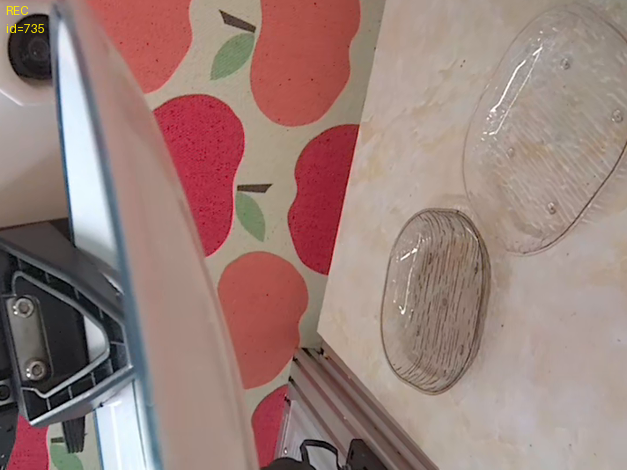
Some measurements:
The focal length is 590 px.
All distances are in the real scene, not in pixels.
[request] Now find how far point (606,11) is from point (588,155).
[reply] 8.5 centimetres
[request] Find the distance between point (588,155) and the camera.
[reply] 40.5 centimetres
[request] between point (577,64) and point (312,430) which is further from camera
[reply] Point (312,430)
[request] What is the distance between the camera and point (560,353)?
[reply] 39.8 centimetres
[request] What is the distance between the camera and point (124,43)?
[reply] 67.2 centimetres
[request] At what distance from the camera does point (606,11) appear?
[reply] 41.2 centimetres
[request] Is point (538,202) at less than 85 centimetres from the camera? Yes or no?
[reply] Yes
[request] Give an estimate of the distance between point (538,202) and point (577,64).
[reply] 8.6 centimetres
